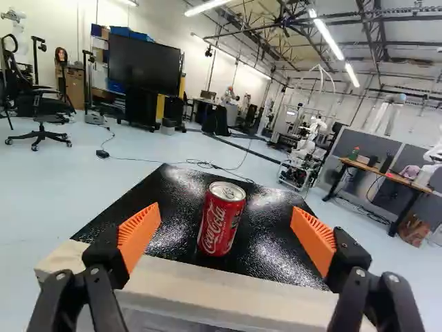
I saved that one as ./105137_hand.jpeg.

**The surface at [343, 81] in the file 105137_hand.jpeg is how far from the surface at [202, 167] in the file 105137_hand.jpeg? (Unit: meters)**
7.67

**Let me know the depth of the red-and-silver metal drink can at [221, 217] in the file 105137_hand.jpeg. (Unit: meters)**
0.26

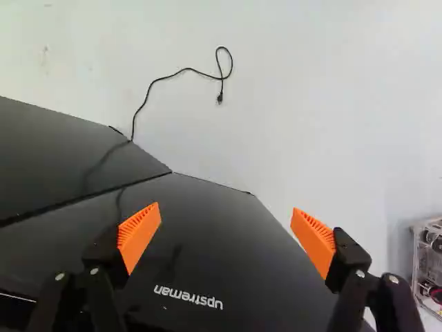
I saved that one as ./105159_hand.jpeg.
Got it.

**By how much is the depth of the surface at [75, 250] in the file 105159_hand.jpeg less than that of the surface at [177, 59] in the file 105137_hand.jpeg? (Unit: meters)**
3.06

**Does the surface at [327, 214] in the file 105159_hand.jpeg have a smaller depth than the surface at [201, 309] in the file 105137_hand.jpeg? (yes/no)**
no

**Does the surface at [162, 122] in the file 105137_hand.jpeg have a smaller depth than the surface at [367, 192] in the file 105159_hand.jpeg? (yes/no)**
no

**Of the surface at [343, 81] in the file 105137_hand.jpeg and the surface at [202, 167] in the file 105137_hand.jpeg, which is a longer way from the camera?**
surface at [343, 81] in the file 105137_hand.jpeg

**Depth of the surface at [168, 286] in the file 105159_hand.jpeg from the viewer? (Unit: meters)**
0.17

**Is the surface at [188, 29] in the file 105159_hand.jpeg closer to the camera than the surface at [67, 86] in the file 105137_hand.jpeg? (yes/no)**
yes

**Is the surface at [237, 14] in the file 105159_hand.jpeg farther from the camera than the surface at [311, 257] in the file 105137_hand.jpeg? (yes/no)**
yes

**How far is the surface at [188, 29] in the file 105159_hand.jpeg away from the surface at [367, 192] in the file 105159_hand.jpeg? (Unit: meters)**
1.37

